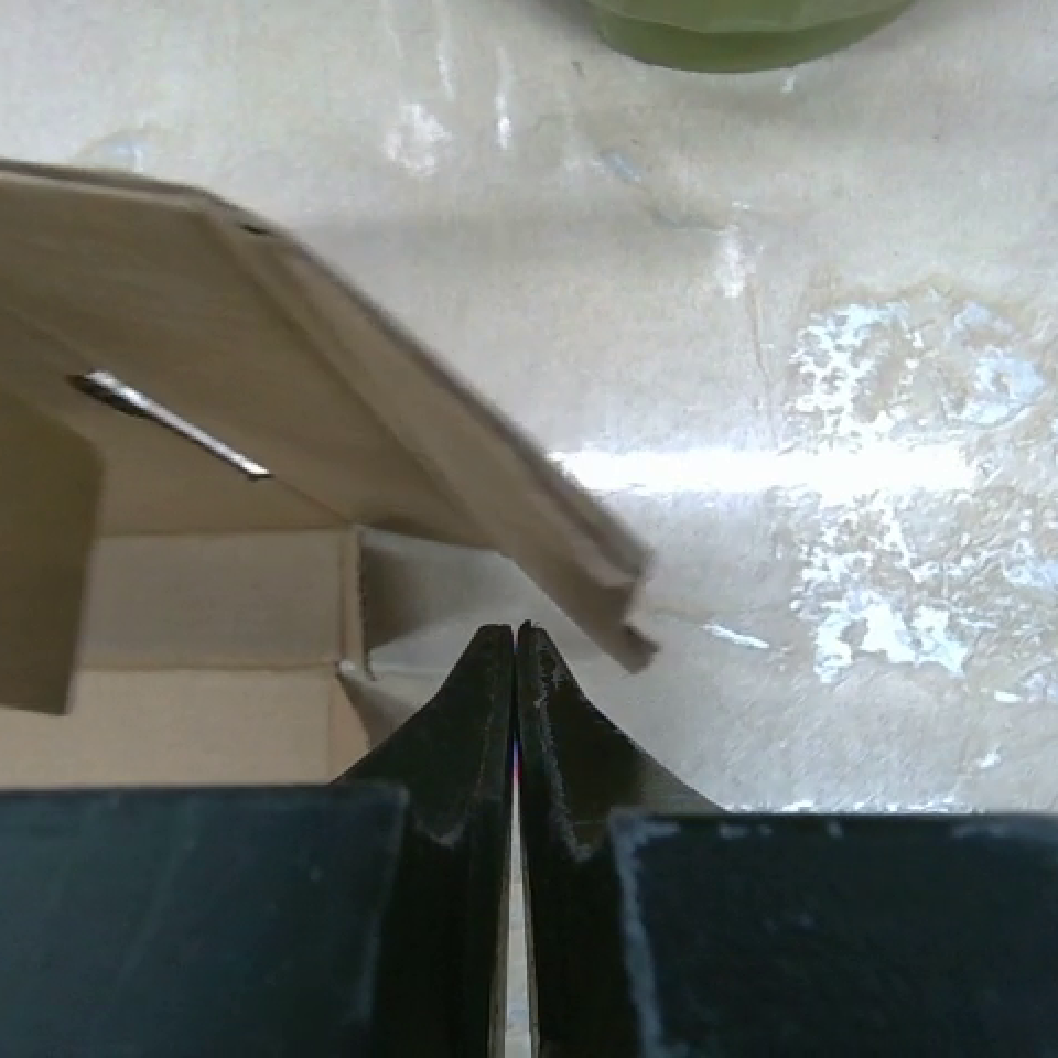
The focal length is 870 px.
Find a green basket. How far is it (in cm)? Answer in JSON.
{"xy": [688, 34], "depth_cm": 16.3}
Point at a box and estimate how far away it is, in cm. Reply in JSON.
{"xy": [159, 450], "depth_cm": 12.9}
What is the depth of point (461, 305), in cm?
18.1
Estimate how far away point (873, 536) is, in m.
0.172
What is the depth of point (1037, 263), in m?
0.171
